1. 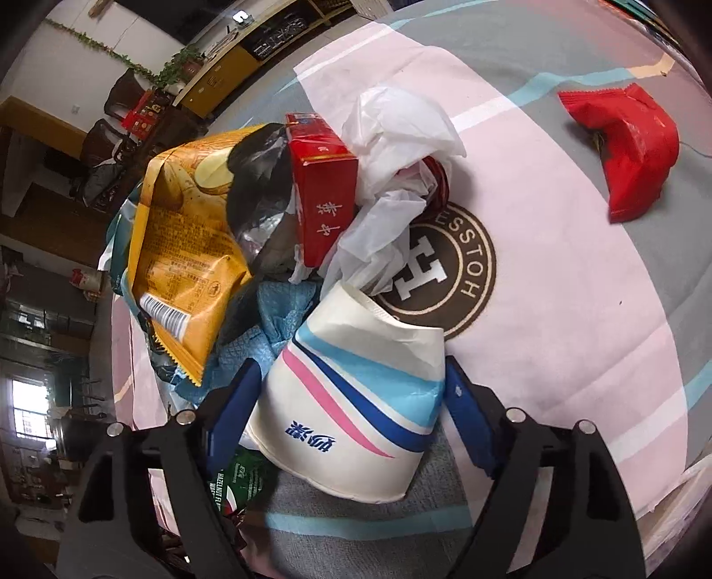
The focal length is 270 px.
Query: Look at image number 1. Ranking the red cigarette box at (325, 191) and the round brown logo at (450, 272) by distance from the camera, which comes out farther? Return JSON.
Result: {"result": "round brown logo"}
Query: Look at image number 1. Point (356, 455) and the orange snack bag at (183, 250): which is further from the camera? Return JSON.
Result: {"result": "orange snack bag at (183, 250)"}
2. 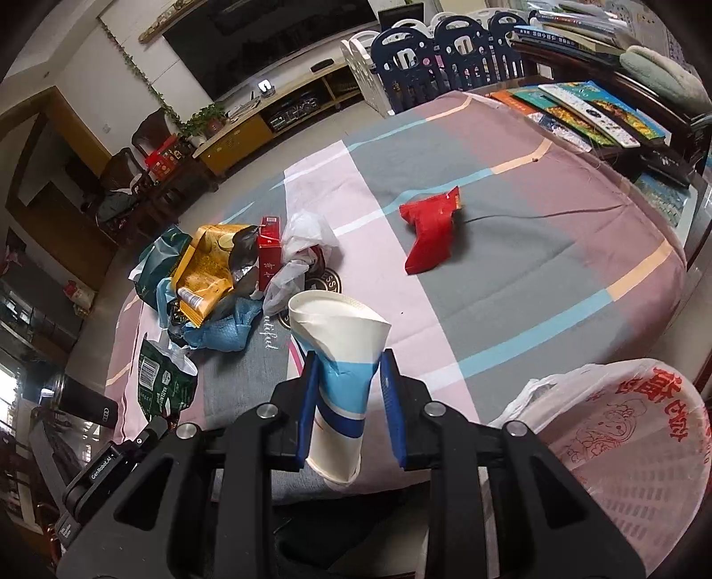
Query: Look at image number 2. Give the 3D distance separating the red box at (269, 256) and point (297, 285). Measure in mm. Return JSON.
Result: {"result_mm": 42}
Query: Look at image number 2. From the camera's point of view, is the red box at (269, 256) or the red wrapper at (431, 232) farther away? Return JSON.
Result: {"result": "red box"}
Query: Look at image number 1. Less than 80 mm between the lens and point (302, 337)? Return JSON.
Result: {"result": false}
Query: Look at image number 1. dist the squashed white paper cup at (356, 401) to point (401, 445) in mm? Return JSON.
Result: {"result_mm": 25}
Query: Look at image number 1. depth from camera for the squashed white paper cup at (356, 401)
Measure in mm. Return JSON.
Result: {"result_mm": 93}
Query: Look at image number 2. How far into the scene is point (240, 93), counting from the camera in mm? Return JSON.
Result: {"result_mm": 1853}
